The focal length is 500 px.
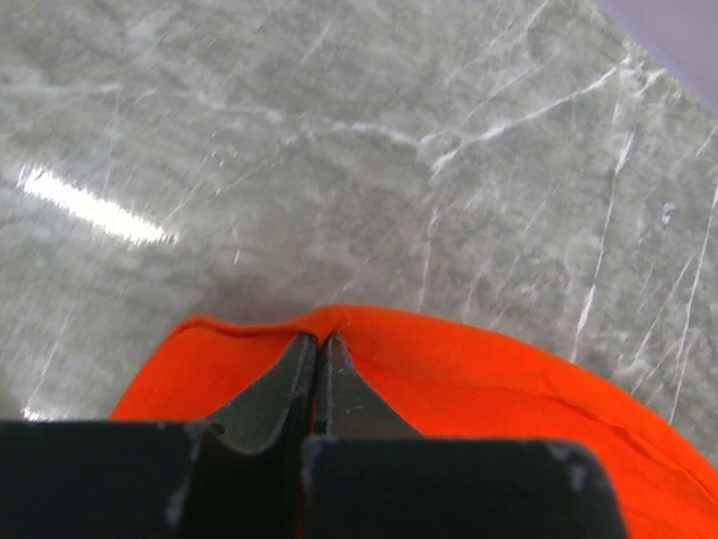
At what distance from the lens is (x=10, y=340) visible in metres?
0.210

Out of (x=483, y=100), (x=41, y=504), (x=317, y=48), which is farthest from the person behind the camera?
(x=483, y=100)

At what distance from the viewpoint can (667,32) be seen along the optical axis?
1.111 ft

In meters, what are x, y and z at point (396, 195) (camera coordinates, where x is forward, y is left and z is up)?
(0.280, -0.021, 0.041)

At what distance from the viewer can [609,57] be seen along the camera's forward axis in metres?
0.338

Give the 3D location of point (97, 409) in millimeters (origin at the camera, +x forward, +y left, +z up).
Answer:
(223, 121, -65)

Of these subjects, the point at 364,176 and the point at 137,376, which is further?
the point at 364,176

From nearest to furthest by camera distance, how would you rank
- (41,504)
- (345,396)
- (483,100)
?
(41,504)
(345,396)
(483,100)

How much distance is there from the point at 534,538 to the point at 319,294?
23.6 centimetres

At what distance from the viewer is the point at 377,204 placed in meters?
0.275

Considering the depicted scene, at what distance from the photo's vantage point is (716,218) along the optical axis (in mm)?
382

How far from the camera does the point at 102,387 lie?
0.733ft

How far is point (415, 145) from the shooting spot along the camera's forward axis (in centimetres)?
28.4

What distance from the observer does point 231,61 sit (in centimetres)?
24.4

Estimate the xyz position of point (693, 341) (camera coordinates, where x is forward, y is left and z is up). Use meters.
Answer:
(0.375, -0.250, -0.054)

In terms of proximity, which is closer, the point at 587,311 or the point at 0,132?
the point at 0,132

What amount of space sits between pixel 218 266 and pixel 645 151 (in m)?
0.302

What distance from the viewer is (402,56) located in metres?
0.280

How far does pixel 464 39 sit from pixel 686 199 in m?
0.211

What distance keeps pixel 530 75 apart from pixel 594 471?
32.5 cm

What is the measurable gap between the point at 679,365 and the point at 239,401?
0.385m

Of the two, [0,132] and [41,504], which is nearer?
[41,504]

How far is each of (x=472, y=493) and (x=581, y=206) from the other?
0.336 metres
